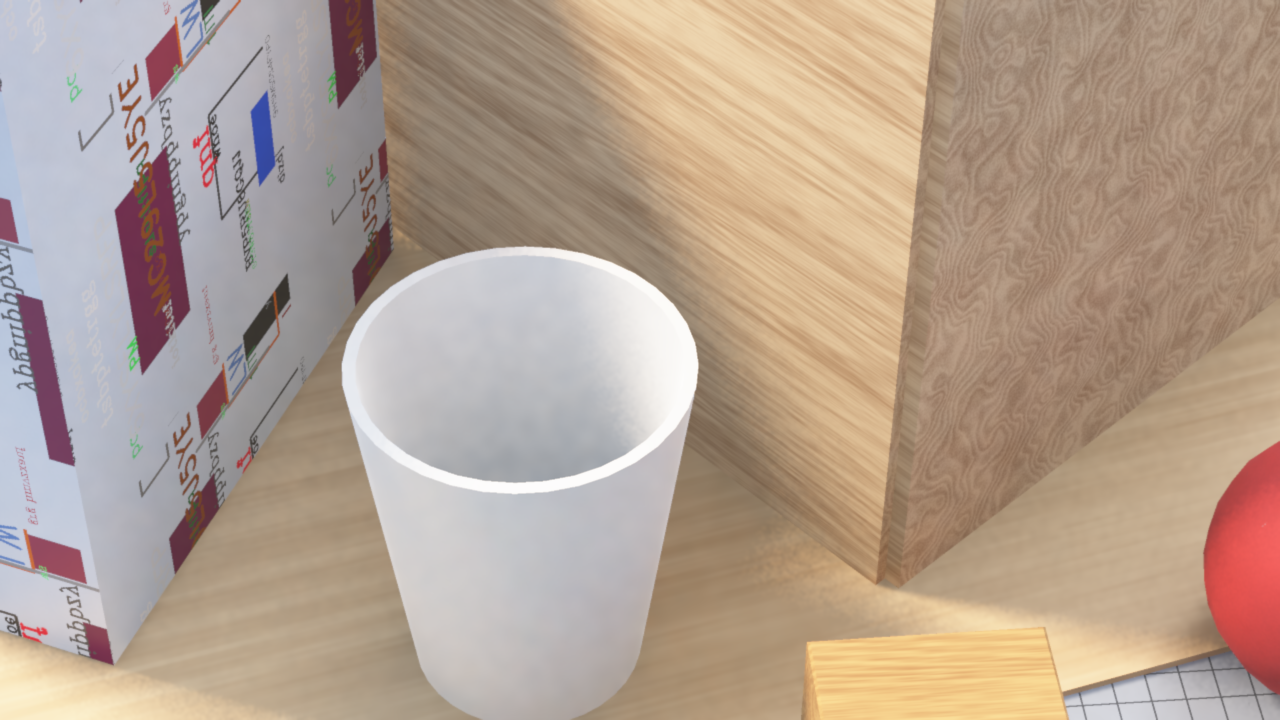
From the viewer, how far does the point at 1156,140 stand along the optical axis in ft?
2.18

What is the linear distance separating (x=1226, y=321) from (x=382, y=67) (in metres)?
0.24

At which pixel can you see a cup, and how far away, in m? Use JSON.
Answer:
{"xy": [523, 411], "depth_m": 0.668}

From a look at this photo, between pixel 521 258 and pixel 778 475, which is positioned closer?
pixel 521 258

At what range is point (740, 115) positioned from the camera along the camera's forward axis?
63.7cm

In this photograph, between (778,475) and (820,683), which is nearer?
(820,683)

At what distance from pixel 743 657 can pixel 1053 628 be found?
0.08 metres

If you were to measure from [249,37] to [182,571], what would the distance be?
140 millimetres

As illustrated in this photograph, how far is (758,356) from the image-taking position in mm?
681

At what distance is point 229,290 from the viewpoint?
67.9 centimetres

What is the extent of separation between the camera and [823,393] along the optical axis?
668mm

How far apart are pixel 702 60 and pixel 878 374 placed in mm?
86

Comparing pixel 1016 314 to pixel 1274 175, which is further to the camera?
pixel 1274 175

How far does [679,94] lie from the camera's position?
0.65 meters

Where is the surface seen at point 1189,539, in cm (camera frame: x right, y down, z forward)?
(14.3, 4.7, 70.5)

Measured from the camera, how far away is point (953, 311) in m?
0.63

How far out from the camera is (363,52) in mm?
724

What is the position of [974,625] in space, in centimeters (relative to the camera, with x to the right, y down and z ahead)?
(8.4, 6.7, 68.3)
